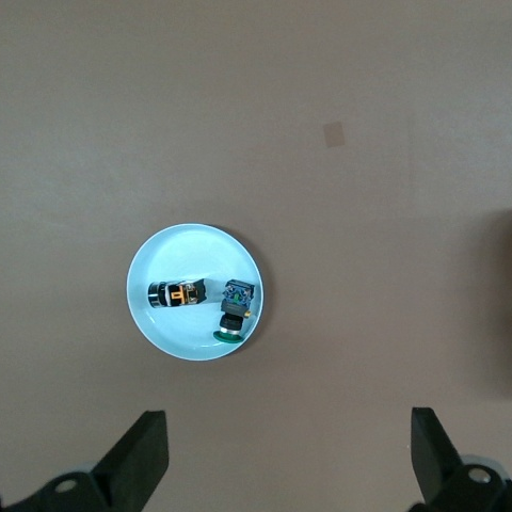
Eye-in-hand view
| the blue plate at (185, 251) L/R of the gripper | Left |
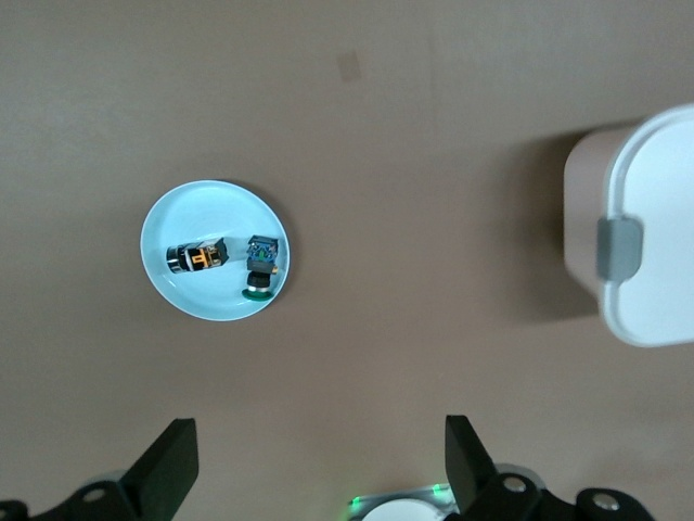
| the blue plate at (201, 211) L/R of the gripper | Left |
